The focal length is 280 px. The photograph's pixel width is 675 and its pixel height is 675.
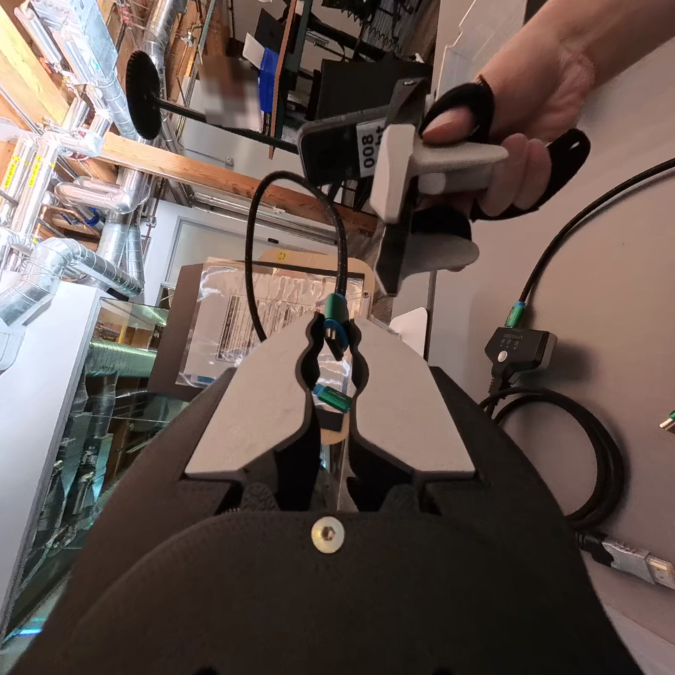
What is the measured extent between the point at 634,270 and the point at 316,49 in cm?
600.8

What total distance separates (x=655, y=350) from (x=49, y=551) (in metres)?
4.665

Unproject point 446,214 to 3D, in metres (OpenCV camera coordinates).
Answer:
(0.073, -0.082, 0.190)

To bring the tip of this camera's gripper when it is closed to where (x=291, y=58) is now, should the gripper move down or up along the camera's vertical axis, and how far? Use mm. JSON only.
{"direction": "up", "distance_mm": 1935}

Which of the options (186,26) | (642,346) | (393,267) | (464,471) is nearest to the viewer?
(464,471)

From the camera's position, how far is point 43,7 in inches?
74.11

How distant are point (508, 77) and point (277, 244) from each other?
4.387 metres

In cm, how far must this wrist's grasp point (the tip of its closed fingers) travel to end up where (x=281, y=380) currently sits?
6.2

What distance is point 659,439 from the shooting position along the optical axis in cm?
21.6

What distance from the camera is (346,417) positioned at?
486 millimetres

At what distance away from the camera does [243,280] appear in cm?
53.8

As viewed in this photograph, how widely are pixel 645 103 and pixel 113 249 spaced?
12.609ft

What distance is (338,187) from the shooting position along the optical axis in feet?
7.915

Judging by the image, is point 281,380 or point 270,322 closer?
point 281,380

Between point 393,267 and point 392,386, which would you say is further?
point 393,267

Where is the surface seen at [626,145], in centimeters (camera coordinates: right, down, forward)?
(28.3, -18.8, 27.8)

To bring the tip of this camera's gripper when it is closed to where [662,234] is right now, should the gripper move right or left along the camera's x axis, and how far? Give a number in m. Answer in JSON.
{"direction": "right", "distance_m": 0.274}

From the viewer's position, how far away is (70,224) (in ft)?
9.991

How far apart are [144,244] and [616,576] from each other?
15.267 ft

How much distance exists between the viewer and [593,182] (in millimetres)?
301

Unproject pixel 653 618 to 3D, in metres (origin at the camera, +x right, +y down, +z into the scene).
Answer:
(0.224, 0.200, 0.201)

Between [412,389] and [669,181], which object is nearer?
[412,389]

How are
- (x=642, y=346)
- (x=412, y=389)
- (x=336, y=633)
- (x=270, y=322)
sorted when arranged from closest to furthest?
(x=336, y=633), (x=412, y=389), (x=642, y=346), (x=270, y=322)

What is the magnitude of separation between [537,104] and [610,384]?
23.4 cm

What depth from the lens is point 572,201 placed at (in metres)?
0.320

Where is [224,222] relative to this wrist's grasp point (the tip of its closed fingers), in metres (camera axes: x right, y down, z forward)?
(-1.625, -1.643, 3.915)

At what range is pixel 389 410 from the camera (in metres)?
0.079
